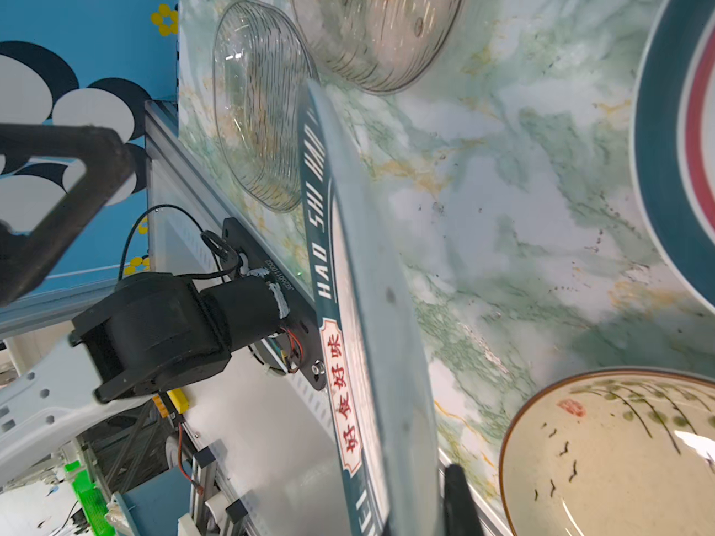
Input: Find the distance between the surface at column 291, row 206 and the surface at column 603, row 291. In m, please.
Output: Roughly 0.269m
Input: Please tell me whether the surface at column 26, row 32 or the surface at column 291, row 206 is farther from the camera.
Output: The surface at column 26, row 32
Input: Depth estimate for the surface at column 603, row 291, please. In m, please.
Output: Roughly 0.173m
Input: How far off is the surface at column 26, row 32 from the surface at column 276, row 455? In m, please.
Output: Roughly 0.520m
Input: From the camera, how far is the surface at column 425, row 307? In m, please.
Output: Roughly 0.266m
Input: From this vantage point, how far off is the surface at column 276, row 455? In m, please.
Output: Roughly 0.535m
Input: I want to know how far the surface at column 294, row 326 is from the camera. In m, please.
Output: Roughly 0.393m
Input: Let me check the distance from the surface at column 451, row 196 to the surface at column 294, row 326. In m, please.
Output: Roughly 0.227m
